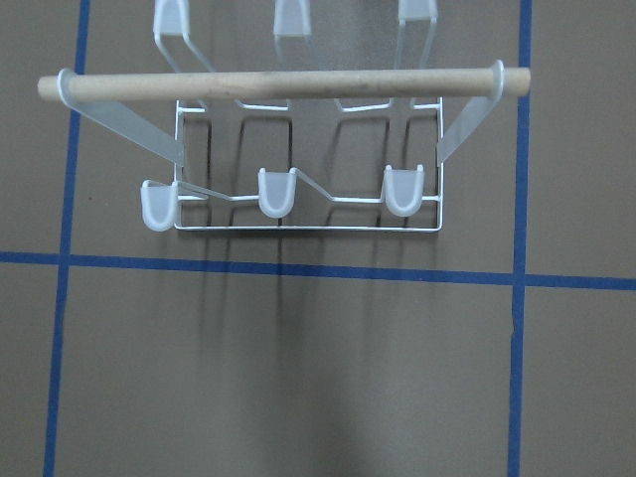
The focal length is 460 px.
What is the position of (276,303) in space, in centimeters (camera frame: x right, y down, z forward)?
(-3.7, 5.8, 39.8)

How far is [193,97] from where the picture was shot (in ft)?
0.78

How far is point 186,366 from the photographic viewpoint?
40.1cm

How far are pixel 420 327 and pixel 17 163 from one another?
393 mm

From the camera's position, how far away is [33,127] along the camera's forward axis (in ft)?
1.39

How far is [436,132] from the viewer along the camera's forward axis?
395 millimetres

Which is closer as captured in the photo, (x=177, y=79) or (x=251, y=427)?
(x=177, y=79)

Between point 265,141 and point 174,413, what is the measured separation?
0.25 meters

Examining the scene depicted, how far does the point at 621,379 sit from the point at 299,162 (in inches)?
12.66

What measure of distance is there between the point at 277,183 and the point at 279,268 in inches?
6.45

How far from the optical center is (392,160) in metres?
0.40

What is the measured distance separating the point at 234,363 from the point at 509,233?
26.0cm

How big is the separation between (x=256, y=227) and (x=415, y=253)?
0.14 m

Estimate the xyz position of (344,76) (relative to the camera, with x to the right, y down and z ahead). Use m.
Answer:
(0.012, -0.079, 0.226)

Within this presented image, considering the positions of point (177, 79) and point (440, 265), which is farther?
point (440, 265)

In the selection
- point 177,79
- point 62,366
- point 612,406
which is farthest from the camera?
point 62,366

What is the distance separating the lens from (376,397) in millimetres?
388

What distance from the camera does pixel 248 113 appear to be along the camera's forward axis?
406 mm

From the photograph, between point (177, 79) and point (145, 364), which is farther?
point (145, 364)

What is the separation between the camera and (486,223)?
38.8cm

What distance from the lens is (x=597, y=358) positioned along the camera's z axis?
37.6 cm

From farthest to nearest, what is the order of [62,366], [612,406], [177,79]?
[62,366] → [612,406] → [177,79]

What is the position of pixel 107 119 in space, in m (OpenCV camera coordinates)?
(-0.128, -0.071, 0.279)
